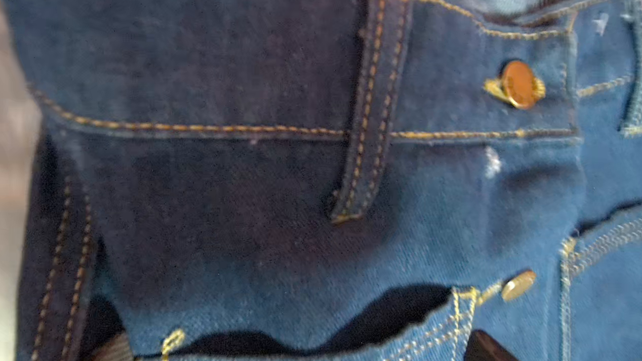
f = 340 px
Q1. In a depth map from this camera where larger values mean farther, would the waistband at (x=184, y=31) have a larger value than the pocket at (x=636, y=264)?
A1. no

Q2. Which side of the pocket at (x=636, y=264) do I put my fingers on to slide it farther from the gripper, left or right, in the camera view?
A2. left

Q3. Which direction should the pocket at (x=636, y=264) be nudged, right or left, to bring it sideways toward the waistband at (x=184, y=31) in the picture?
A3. left

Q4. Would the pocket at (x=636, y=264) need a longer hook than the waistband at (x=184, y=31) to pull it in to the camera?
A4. yes

